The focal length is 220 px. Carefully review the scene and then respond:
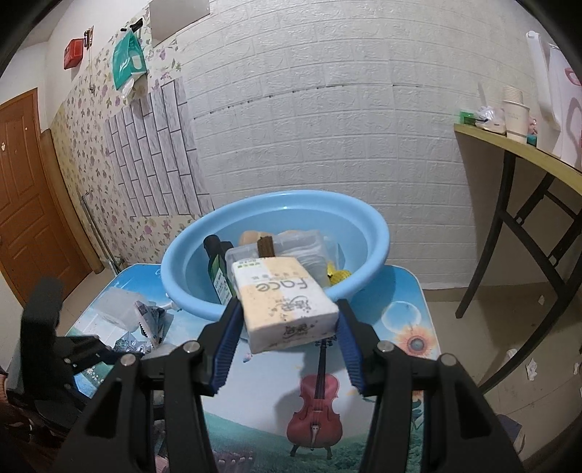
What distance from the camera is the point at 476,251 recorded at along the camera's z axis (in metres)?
0.649

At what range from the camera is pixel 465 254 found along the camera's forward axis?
67.5 centimetres

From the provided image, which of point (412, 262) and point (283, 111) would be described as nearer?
point (283, 111)

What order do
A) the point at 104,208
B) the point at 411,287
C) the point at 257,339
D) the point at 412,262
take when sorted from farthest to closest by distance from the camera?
1. the point at 104,208
2. the point at 412,262
3. the point at 411,287
4. the point at 257,339

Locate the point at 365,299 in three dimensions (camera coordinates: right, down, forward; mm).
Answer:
(95, 67, 259)

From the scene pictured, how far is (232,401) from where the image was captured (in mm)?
169

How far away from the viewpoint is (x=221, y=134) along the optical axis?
68.5cm

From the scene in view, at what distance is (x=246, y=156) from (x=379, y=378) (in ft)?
2.496

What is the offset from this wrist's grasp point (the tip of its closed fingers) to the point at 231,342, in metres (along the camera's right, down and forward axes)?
(-0.026, 0.005, -0.041)

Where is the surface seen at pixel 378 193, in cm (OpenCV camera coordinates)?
(28.9, -17.0, 66.6)

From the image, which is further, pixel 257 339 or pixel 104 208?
pixel 104 208

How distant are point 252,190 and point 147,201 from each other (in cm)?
61.3

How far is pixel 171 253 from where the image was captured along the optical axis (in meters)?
0.237

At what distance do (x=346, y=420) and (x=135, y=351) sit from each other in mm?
266

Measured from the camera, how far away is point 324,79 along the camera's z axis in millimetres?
508

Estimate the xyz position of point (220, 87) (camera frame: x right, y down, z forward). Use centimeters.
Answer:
(-22.6, -52.6, 58.4)

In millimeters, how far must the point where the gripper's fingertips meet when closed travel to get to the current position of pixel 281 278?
20

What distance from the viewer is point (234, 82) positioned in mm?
565

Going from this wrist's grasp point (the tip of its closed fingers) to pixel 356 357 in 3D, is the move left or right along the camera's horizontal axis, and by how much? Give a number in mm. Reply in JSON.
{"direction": "right", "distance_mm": 24}

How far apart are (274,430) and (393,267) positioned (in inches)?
10.20

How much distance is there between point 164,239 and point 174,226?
148mm

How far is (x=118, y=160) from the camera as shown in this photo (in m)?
0.858

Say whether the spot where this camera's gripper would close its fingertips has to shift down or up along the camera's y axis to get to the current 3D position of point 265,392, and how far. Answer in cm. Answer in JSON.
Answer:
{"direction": "down", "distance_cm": 10.1}

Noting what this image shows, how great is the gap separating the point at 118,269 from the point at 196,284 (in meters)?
1.395

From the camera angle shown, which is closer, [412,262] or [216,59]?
[216,59]

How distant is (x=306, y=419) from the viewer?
0.148 meters

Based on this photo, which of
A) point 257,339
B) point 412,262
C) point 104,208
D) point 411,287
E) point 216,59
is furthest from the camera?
point 104,208
